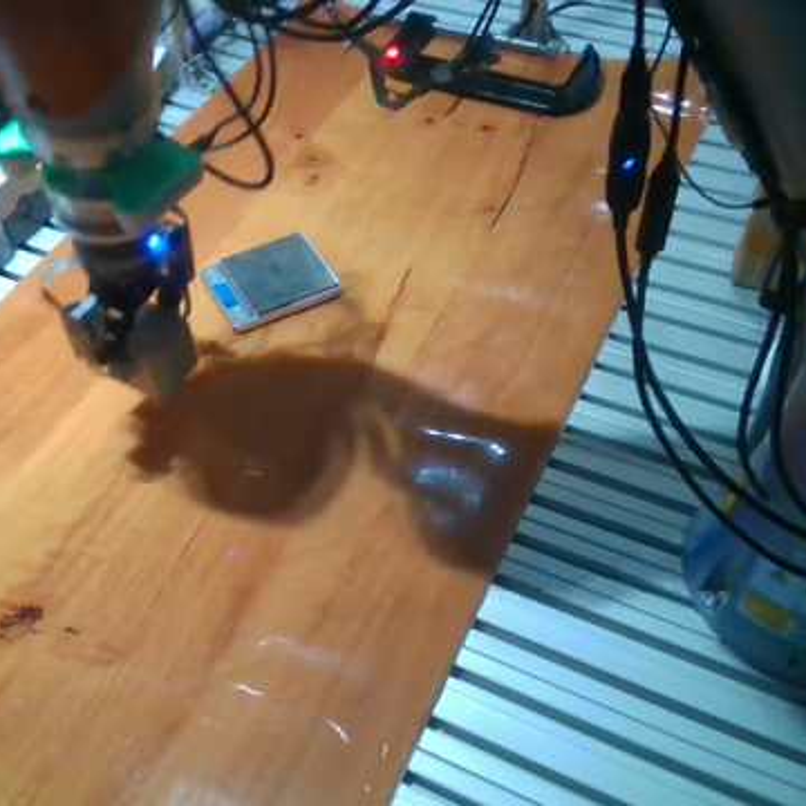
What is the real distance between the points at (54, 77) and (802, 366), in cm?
52.9
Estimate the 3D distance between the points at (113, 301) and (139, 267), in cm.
4.6
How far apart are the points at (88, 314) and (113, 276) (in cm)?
4.2
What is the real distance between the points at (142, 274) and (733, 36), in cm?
50.2
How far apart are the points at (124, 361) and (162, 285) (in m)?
0.076
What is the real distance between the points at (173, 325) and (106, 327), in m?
0.093
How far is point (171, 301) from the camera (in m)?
0.942
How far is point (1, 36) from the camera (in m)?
0.635
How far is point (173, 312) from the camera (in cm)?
95.1
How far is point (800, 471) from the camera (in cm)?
68.6
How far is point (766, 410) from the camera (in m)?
0.721
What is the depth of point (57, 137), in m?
0.707
